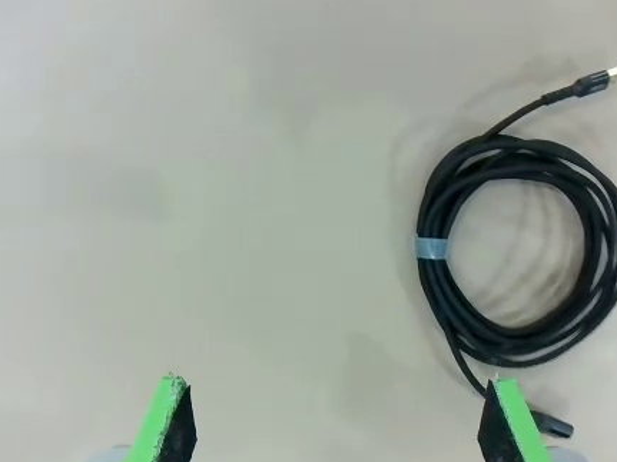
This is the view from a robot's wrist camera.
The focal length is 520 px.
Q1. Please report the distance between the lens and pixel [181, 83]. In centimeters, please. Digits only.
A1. 26.6

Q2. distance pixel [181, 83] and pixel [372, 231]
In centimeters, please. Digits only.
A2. 13.0

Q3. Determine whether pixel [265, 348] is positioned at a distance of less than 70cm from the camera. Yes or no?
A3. Yes

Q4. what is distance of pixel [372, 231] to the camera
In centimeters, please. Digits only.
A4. 27.4

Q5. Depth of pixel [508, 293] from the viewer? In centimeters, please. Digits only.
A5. 27.9

